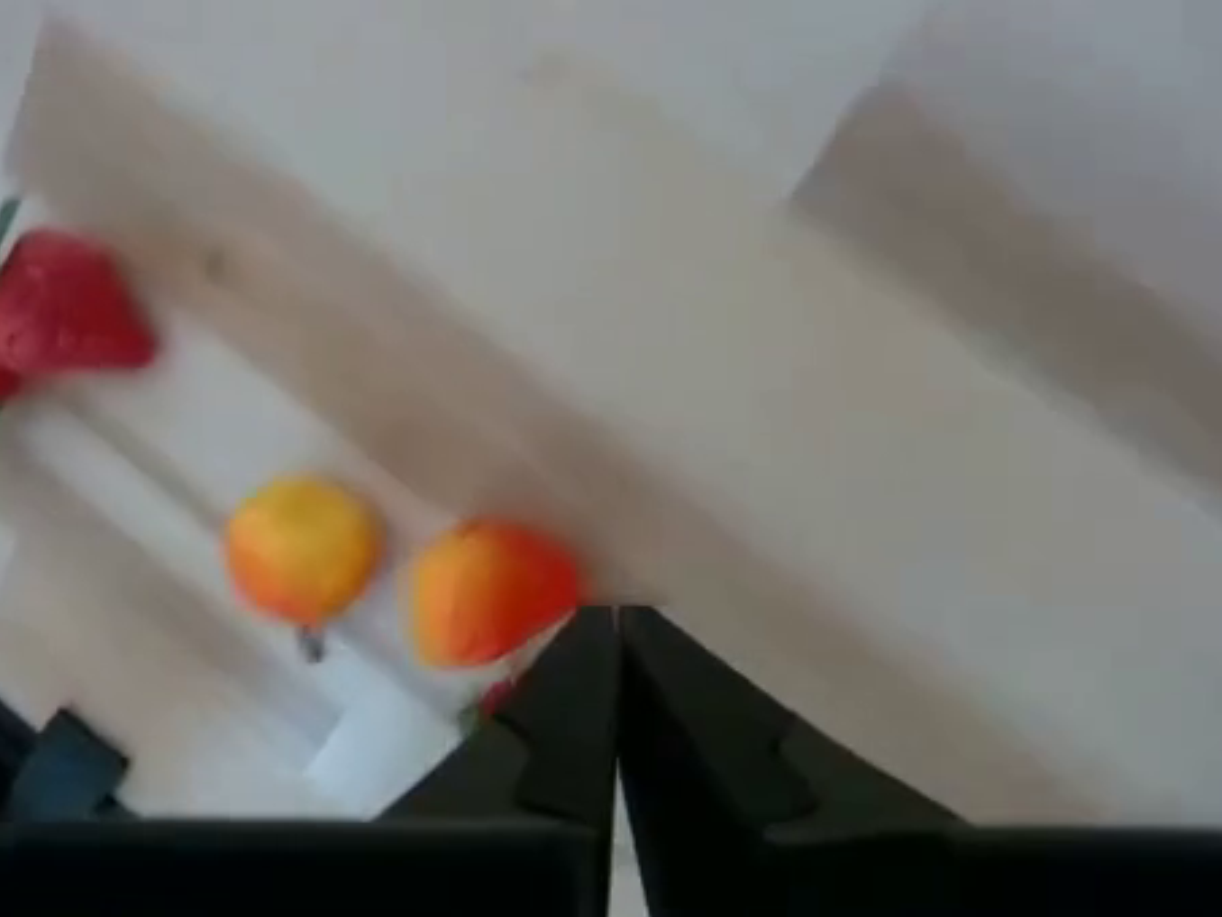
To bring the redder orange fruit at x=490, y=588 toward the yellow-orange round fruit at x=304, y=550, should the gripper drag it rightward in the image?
no

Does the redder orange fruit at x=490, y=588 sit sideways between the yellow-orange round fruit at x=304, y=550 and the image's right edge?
yes

